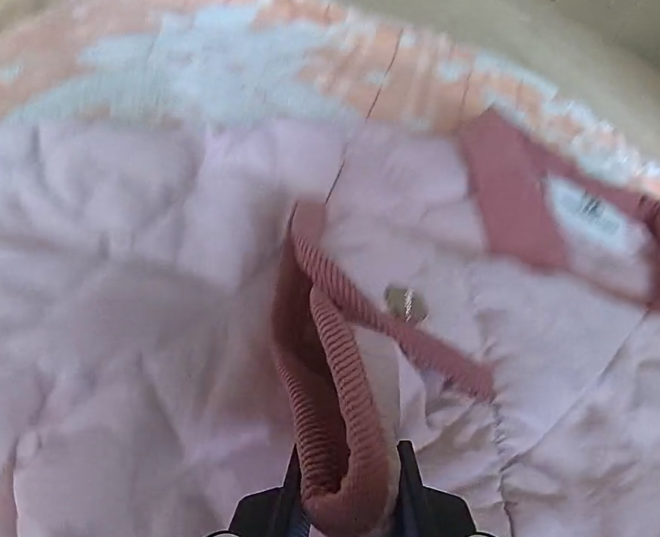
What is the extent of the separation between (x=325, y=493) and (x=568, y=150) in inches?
17.88

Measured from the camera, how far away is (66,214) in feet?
0.601

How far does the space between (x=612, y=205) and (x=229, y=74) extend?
32.5cm

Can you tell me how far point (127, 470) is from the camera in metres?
0.130

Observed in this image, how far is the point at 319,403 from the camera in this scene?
123 millimetres

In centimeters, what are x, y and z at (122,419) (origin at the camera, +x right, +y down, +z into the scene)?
(-7.0, 4.8, 13.9)

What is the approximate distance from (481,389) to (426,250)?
86mm

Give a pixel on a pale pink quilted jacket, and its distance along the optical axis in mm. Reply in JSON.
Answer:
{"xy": [85, 287], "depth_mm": 161}

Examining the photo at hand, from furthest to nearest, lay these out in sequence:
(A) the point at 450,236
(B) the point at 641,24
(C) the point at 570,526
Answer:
(B) the point at 641,24 > (A) the point at 450,236 > (C) the point at 570,526

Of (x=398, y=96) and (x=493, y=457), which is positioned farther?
(x=398, y=96)

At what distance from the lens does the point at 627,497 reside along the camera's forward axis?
0.467 feet

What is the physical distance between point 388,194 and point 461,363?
11.9 centimetres

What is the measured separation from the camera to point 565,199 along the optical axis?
1.040 feet

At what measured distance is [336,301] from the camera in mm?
150

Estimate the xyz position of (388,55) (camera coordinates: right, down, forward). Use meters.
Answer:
(0.056, -0.218, 0.436)

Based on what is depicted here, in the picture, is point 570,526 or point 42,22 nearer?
point 570,526

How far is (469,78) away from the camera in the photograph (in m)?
0.444

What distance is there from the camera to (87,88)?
0.951 ft
